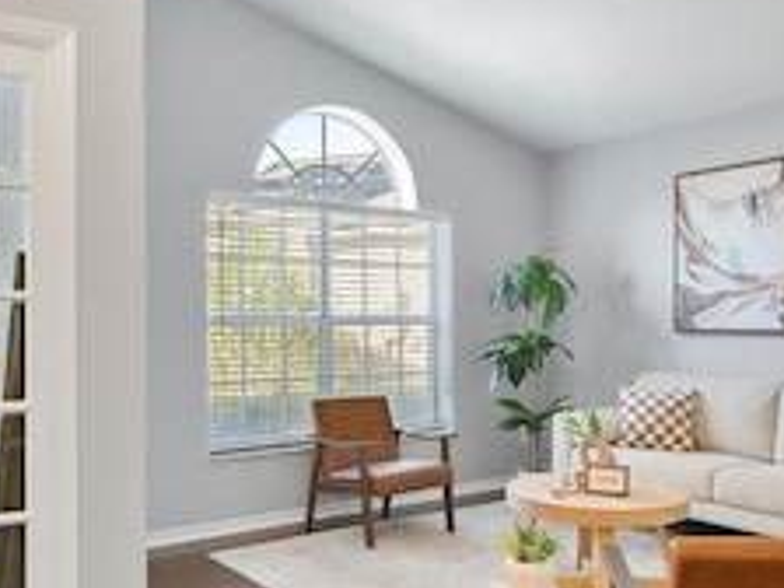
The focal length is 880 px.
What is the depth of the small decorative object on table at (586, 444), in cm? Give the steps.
Edges: (586, 409), (586, 491)
Actual size ≈ 33.7 cm
Size in the image = 491 - 409 = 82 px
Distance = focal length * actual size / size in the image = 880 * 33.7 / 82 = 361.7 cm
